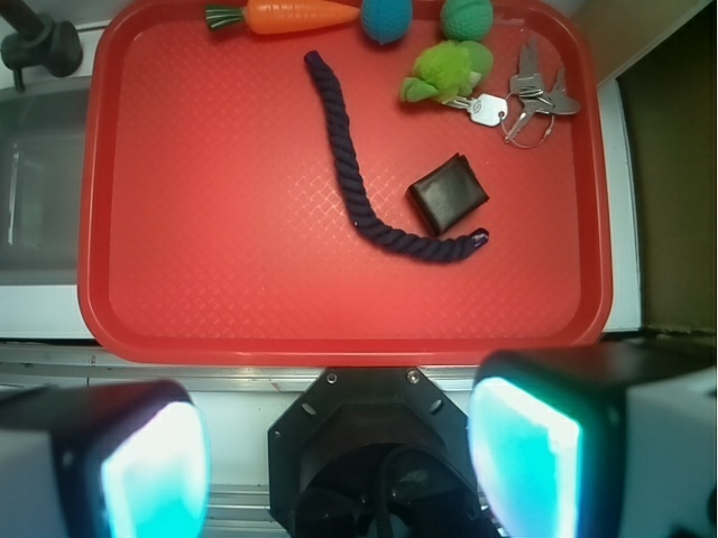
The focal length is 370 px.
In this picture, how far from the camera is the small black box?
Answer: 27.2 cm.
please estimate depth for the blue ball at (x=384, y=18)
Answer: 27.2 cm.
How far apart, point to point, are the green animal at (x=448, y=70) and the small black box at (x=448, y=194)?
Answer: 9.0 cm.
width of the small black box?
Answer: 4.9 cm.
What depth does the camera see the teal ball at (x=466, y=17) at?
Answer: 27.1 cm.
